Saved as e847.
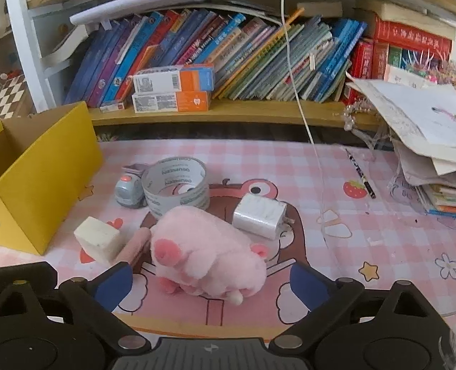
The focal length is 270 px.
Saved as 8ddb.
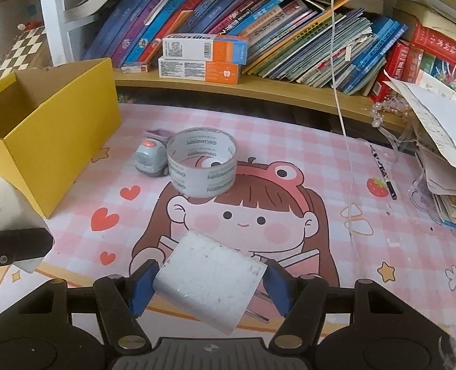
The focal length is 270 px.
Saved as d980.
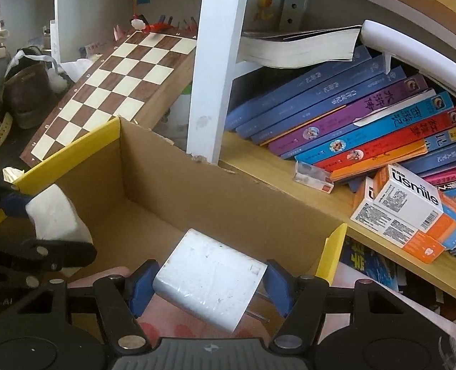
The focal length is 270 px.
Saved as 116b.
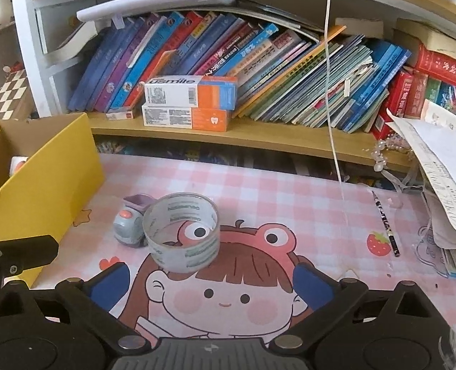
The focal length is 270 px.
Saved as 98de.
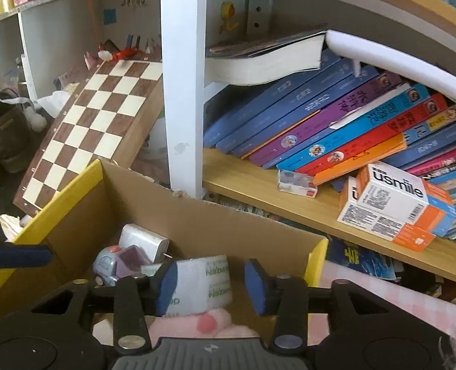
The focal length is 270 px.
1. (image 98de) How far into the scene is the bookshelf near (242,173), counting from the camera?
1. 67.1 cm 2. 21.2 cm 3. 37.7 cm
3
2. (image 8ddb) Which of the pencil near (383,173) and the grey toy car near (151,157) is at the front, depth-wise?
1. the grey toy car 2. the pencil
1
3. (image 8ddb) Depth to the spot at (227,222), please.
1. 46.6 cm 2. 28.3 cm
2
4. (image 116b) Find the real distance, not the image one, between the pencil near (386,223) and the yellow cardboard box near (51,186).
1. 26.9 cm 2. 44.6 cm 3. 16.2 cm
2
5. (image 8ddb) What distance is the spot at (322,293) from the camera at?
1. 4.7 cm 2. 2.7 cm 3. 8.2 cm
3
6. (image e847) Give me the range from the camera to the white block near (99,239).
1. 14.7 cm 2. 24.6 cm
2
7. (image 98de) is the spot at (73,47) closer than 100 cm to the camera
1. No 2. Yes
2
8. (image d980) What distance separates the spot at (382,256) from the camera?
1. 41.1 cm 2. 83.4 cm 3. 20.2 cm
1
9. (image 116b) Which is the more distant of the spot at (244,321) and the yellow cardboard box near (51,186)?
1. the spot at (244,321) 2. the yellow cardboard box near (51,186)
2
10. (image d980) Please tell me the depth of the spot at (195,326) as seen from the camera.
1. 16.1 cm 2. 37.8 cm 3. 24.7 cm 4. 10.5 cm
1
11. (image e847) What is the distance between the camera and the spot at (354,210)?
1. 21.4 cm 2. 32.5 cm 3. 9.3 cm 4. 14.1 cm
2
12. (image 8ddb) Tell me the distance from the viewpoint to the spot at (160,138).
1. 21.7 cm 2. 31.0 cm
2
